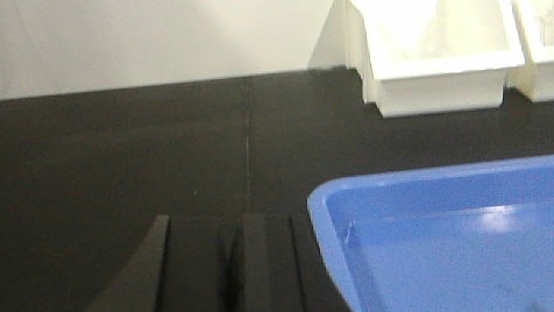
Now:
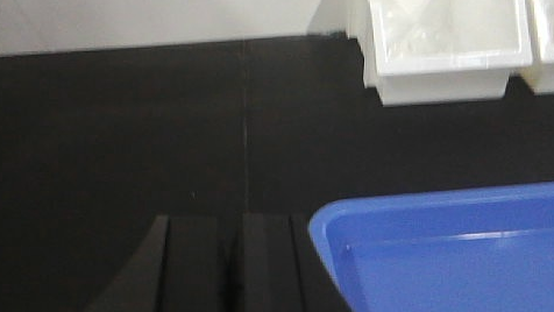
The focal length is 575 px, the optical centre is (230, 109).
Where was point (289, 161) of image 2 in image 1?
[291, 162]
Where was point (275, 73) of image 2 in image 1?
[277, 98]
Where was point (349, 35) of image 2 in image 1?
[348, 66]
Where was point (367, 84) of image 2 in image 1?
[366, 101]
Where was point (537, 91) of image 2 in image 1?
[534, 99]
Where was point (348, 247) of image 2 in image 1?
[350, 223]
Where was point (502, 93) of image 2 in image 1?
[499, 101]
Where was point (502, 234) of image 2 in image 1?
[506, 208]
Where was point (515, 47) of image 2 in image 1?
[506, 50]
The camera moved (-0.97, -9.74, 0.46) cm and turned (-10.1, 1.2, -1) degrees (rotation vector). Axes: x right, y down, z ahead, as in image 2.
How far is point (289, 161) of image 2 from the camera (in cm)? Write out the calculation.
In image 1: (291, 162)
Lens distortion: small
Without the rotation = (291, 162) rotated by (10.1, -1.2, 1) degrees = (279, 61)
Disparity in y = 61 − 161 = -100 px
Pixels from centre = 61 − 109 = -48 px
Depth = (focal length × move down − pixels from centre × move ahead) / disparity = (575 × (-9.74) − (-48) × 0.46) / (-100) = (-5600.5 − (-22.08)) / (-100) = -5578.42 / (-100) = 55.8 cm
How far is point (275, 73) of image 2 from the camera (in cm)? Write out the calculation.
In image 1: (277, 98)
Lens distortion: small
Without the rotation = (277, 98) rotated by (10.1, -1.2, 1) degrees = (267, -4)
Disparity in y = -4 − 73 = -77 px
Pixels from centre = -4 − 109 = -113 px
Depth = (focal length × move down − pixels from centre × move ahead) / disparity = (575 × (-9.74) − (-113) × 0.46) / (-77) = (-5600.5 − (-51.98)) / (-77) = -5548.52 / (-77) = 72.1 cm
